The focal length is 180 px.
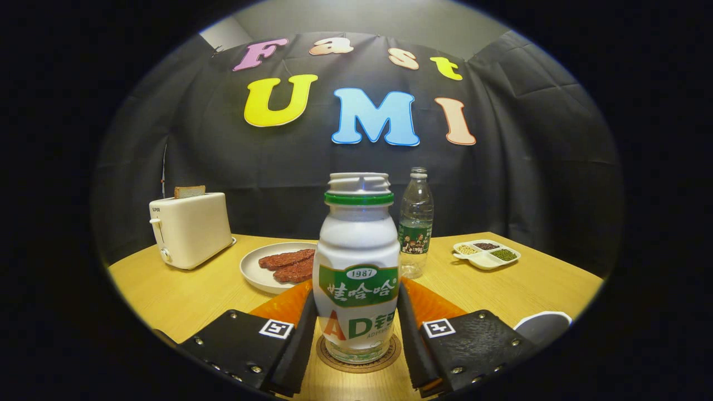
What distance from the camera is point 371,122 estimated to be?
2.013 ft

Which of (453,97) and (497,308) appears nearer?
(497,308)

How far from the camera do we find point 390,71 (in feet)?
2.002

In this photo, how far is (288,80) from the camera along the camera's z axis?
52.6 centimetres

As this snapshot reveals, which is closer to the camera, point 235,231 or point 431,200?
point 431,200

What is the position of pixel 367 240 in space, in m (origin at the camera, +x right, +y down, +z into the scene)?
(0.003, 0.019, 0.090)

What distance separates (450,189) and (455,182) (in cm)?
4.5

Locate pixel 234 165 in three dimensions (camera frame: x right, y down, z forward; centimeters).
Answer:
(-44.7, -17.0, 52.0)

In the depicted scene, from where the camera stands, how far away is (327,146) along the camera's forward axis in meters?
0.590

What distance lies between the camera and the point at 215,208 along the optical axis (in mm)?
318

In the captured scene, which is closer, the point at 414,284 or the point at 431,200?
the point at 414,284

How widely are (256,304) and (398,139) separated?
0.699 metres

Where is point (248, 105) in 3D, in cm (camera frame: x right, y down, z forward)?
(-44.2, -45.9, 50.2)

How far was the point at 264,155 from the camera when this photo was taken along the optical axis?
0.544 metres

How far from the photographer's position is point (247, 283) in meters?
0.235

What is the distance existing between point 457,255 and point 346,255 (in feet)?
1.140

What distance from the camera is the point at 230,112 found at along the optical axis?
19.08 inches

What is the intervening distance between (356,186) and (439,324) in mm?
89

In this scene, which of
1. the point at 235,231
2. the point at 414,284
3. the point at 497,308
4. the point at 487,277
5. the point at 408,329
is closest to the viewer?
the point at 408,329

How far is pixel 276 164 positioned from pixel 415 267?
547 mm

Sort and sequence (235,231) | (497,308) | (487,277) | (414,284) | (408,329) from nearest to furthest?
(408,329)
(414,284)
(497,308)
(487,277)
(235,231)

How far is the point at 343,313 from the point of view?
8.8 centimetres

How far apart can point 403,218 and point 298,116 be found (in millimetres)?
557
